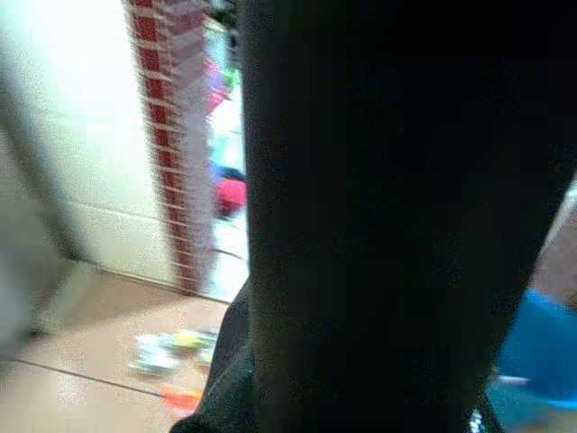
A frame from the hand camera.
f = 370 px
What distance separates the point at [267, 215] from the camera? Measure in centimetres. 6.9cm
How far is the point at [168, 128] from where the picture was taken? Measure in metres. 0.688m
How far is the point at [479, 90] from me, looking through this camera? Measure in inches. 2.2in
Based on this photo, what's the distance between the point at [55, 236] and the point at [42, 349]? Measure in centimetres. 26.2cm
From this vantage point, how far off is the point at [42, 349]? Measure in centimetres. 84.9cm
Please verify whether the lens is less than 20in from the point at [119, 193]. Nope
